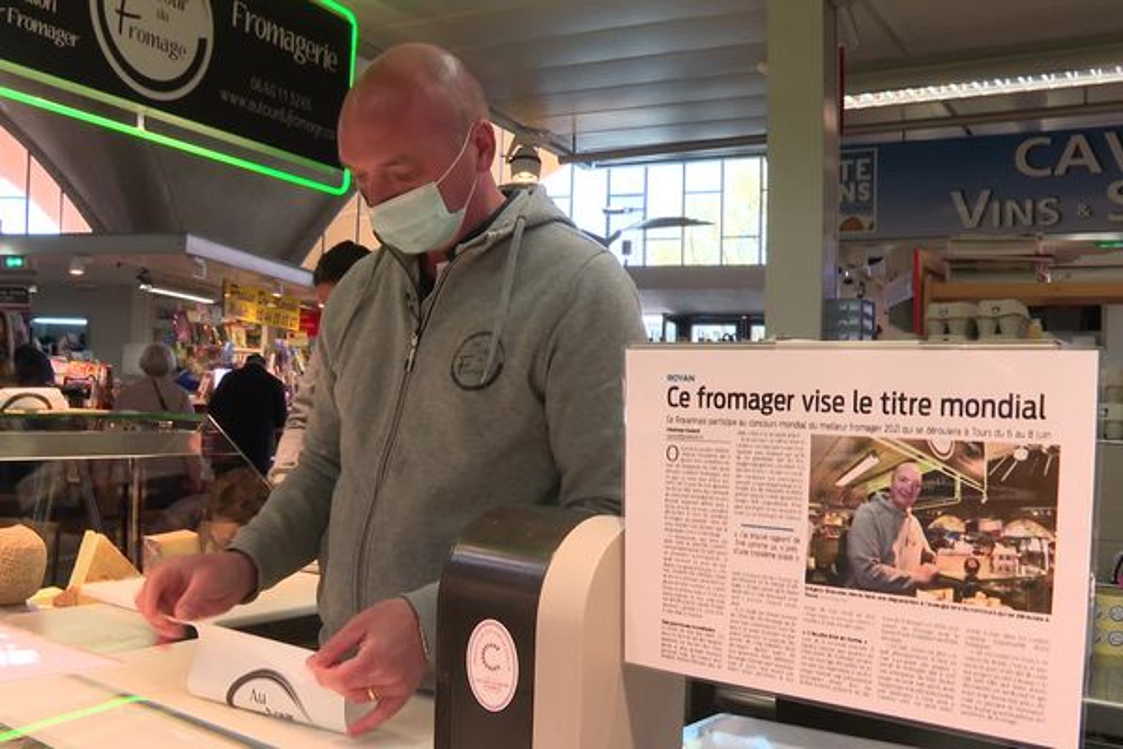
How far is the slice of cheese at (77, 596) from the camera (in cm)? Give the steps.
Edge pixels: (51, 604), (94, 598)
Real size ≈ 7.4 cm
Size in pixels = sqrt((94 - 51)^2 + (604 - 598)^2) = 43 px
Focal length ≈ 1010 px
Distance from the camera = focal length * real size / size in pixels = 1010 * 7.4 / 43 = 173.8 cm
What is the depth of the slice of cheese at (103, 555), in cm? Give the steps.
Edge pixels: (70, 573), (139, 573)
Real size ≈ 12.6 cm
Size in pixels = 139 - 70 = 69 px
Distance from the camera = focal length * real size / size in pixels = 1010 * 12.6 / 69 = 184.4 cm
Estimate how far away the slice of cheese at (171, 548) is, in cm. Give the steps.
Edge pixels: (142, 558), (199, 536)
Real size ≈ 11.6 cm
Size in pixels = sqrt((199 - 142)^2 + (558 - 536)^2) = 61 px
Distance from the camera = focal length * real size / size in pixels = 1010 * 11.6 / 61 = 192.1 cm
